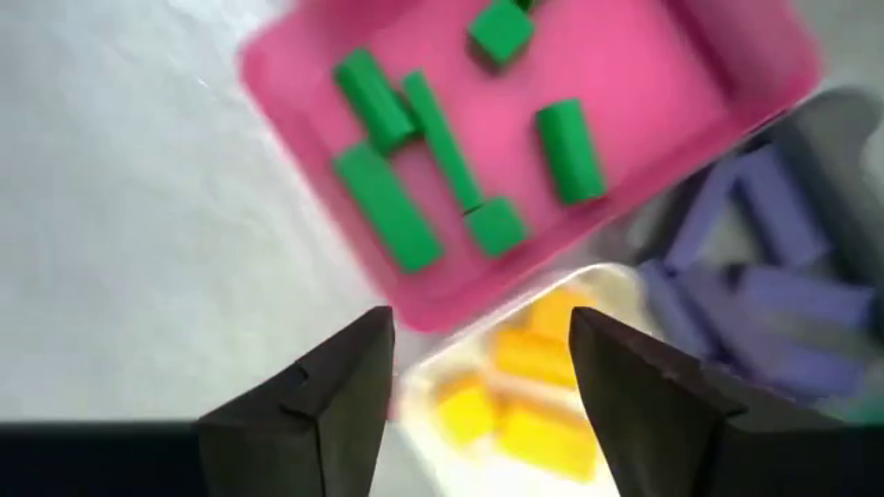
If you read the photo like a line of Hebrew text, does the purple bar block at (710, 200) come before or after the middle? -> Before
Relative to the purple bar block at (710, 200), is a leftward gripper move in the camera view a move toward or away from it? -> Away from
